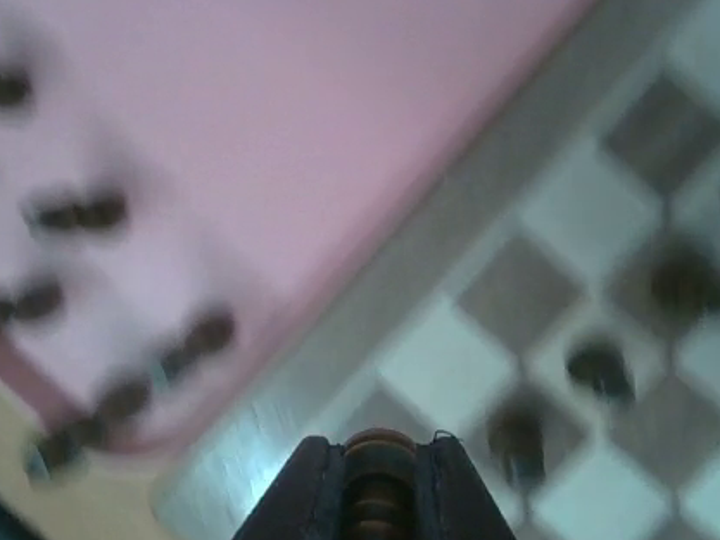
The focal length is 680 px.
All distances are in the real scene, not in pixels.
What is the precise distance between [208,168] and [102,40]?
56 mm

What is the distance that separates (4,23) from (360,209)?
0.447ft

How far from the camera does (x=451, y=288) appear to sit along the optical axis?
19.9cm

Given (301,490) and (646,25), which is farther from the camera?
(646,25)

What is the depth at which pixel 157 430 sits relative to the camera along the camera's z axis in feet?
0.766

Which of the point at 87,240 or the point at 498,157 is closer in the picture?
the point at 498,157

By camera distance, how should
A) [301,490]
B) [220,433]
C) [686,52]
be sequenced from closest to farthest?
[301,490]
[686,52]
[220,433]

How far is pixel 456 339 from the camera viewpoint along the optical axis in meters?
0.200

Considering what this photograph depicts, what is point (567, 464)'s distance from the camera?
20.0 centimetres

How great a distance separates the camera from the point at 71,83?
22.5cm

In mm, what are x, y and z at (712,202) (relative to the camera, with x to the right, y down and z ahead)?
(100, -19, 188)

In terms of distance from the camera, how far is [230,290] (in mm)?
227

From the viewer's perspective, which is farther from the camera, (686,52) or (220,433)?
(220,433)

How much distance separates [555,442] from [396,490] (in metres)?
0.119

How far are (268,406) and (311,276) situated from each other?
4.4cm

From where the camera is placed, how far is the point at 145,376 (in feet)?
0.767

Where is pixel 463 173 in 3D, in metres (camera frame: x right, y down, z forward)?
(0.030, -0.028, 0.195)

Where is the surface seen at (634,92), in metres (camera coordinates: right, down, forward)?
(0.078, -0.051, 0.188)

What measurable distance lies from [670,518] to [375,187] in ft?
0.438

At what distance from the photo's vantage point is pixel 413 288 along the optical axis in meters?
0.200

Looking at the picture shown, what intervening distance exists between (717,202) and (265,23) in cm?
14.9

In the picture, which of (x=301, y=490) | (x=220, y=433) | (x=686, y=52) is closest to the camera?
(x=301, y=490)

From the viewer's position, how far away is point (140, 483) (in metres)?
0.241
